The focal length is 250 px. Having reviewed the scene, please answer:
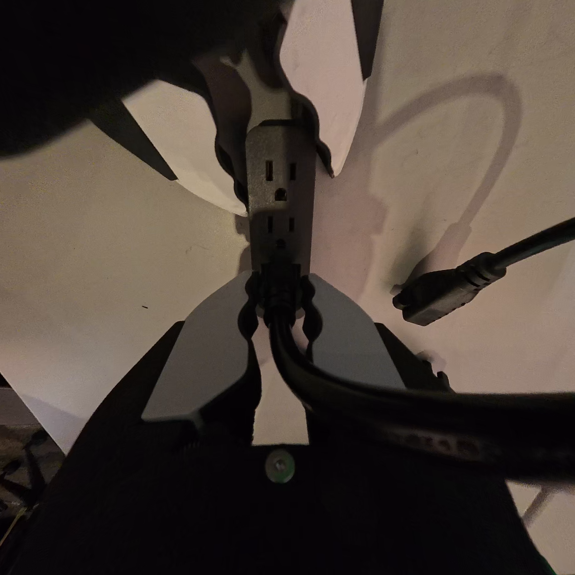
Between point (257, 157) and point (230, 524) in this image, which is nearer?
point (230, 524)

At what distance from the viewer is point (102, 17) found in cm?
6.3

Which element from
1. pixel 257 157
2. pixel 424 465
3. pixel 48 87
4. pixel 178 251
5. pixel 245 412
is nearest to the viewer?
pixel 48 87

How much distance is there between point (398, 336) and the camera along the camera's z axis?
218 millimetres

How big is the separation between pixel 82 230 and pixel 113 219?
0.025 m

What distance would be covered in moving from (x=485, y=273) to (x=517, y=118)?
93 millimetres

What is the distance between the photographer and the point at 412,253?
0.605ft

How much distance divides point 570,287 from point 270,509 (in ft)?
0.892

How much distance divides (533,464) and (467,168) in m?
0.179

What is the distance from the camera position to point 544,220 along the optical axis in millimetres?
174

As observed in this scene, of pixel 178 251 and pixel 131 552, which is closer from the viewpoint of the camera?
pixel 131 552

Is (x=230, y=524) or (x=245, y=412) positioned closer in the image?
(x=230, y=524)

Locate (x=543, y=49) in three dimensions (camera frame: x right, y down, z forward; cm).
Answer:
(13.3, -12.4, 13.5)

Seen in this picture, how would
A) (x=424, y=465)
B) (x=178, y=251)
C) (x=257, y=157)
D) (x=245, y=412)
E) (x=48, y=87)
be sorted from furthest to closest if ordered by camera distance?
(x=178, y=251) > (x=257, y=157) > (x=245, y=412) > (x=424, y=465) > (x=48, y=87)

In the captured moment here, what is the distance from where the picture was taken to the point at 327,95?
101 mm

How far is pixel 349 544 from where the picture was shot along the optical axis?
40 mm

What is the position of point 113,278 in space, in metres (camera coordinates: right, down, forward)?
(-0.133, -0.007, 0.190)

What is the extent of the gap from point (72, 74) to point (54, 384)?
312 mm

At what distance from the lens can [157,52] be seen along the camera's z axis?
0.074m

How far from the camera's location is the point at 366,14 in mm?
82

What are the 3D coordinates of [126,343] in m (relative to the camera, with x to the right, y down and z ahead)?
(-0.141, 0.049, 0.218)

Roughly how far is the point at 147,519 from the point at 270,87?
18.0cm

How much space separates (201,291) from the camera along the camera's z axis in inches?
7.73
